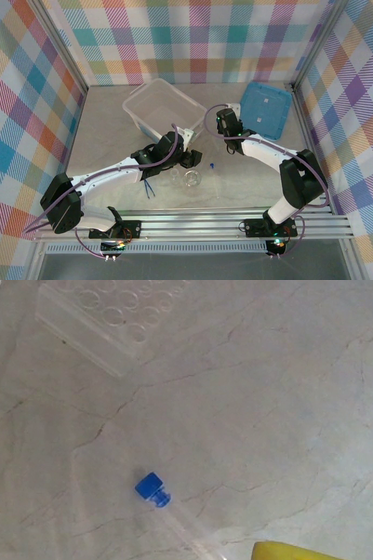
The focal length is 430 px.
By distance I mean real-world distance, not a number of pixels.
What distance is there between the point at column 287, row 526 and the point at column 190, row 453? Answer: About 8cm.
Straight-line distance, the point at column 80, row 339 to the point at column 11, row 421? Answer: About 7cm.
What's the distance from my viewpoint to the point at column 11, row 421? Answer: About 25cm.
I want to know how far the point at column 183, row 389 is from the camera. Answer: About 31cm.
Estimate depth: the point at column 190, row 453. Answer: About 29cm.
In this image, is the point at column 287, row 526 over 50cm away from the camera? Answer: Nope.
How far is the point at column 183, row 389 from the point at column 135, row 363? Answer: About 4cm.
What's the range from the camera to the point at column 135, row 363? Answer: About 30cm.
